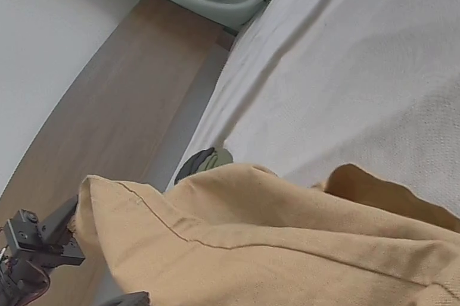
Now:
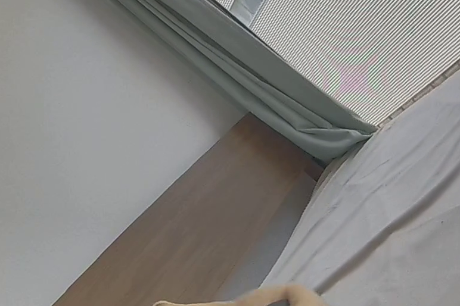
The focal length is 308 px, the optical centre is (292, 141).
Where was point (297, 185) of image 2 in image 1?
[209, 57]
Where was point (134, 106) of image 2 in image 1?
[24, 11]
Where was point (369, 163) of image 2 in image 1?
[273, 13]
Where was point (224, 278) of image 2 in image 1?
[147, 161]
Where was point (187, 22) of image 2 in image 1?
out of view
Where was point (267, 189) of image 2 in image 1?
[178, 66]
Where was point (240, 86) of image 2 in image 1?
out of view
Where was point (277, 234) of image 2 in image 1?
[196, 108]
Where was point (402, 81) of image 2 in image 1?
out of view
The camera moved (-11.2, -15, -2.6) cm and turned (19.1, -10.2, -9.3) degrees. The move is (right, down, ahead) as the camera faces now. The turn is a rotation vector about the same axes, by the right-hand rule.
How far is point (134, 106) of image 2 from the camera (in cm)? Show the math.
In image 1: (24, 11)
Lens distortion: too large to triangulate
Depth by eye ≈ 127.2 cm
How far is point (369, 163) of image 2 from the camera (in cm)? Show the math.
In image 1: (273, 13)
Lens distortion: too large to triangulate
Depth by eye ≈ 108.0 cm
